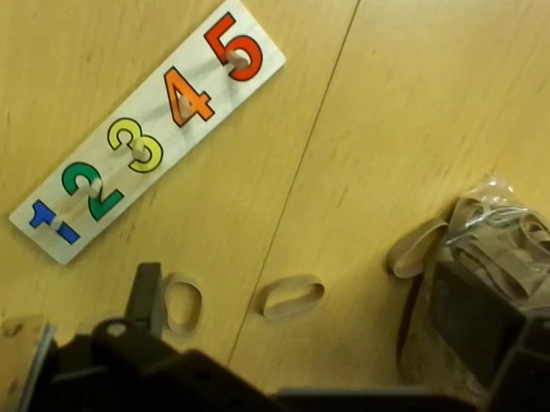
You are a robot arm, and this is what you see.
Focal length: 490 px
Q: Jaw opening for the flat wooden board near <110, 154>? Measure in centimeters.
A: 5.2 centimetres
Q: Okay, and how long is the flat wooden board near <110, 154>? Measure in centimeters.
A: 21.4 centimetres
